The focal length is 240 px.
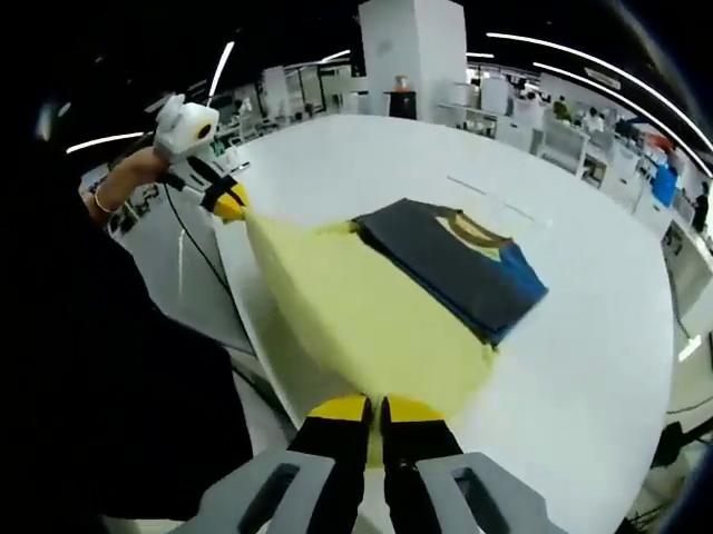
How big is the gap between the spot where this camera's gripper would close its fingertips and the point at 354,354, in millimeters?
26

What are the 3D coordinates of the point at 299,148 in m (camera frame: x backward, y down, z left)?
(-0.885, -0.604, 0.311)

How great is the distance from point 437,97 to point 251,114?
356.7 cm

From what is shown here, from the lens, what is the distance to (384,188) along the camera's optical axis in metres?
0.52

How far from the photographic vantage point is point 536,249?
1.155 ft

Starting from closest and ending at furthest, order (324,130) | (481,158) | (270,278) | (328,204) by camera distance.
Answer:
1. (270,278)
2. (328,204)
3. (481,158)
4. (324,130)

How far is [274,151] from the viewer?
36.53 inches

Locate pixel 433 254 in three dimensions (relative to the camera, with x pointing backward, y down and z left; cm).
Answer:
(-34.0, -4.6, -9.6)

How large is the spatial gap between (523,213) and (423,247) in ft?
0.95

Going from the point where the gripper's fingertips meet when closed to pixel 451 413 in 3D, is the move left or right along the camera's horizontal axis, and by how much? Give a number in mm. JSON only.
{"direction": "right", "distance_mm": 72}

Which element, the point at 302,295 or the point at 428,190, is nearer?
the point at 302,295

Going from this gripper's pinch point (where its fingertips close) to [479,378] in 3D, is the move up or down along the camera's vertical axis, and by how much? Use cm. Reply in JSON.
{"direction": "down", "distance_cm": 4.8}

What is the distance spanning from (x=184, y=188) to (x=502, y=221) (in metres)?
0.53

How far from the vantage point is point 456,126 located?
7.542 feet

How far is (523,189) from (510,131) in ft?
6.15

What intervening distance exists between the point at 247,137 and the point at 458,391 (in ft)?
15.79

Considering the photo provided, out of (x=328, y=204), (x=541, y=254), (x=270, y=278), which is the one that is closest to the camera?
(x=270, y=278)

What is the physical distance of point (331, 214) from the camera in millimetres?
463

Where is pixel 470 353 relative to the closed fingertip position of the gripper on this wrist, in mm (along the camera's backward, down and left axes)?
(-114, 22, -102)

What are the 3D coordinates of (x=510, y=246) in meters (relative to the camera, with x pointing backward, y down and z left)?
(-0.340, -0.064, -0.235)

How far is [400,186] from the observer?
0.52m

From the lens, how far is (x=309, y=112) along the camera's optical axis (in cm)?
400.8

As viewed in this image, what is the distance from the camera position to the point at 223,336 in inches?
10.82

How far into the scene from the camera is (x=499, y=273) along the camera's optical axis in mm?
309

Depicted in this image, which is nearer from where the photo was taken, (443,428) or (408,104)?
(443,428)

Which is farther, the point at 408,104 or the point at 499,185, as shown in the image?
the point at 408,104

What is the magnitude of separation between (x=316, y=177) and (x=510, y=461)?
2.391ft
